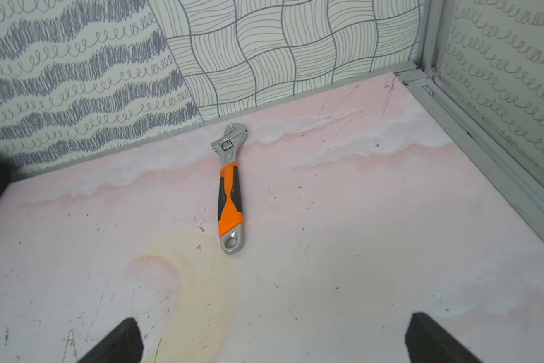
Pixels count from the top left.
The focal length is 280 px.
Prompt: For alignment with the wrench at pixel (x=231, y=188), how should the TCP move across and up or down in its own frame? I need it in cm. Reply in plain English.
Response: It's 5.0 cm left and 7.6 cm down in the gripper's frame.

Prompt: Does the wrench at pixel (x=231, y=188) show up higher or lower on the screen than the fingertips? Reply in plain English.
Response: In the frame, the wrench at pixel (x=231, y=188) appears higher than the fingertips.

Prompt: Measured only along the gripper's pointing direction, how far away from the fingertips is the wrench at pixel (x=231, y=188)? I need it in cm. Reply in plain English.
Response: 22.9 cm forward.

